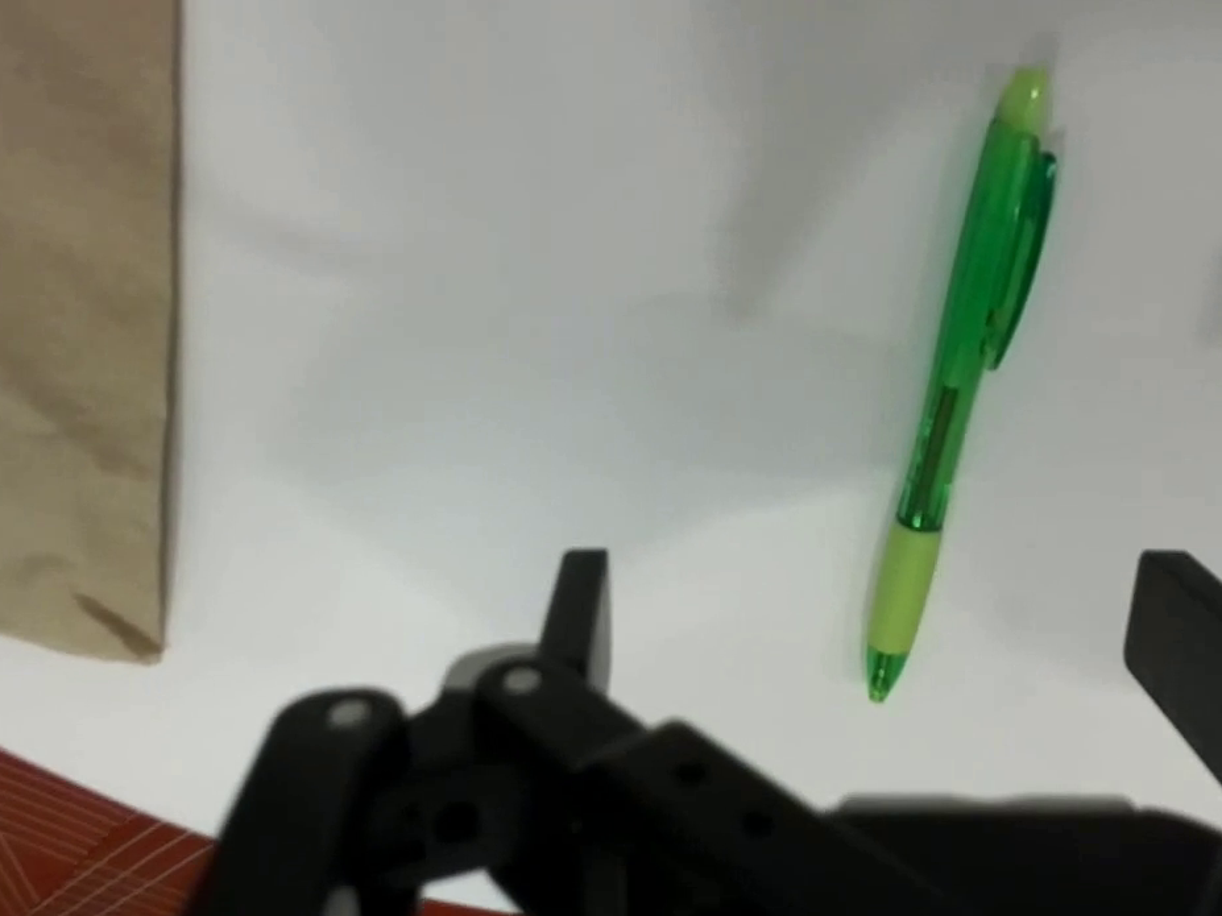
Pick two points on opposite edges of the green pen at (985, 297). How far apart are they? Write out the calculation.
Physical size ≈ 14.7 cm
Opposite edges: (888, 694), (1043, 65)
Size in the image = sqrt((1043 - 888)^2 + (694 - 65)^2) = 648 px
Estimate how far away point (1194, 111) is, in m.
0.180
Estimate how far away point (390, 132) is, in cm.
19.1
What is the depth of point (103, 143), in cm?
19.5
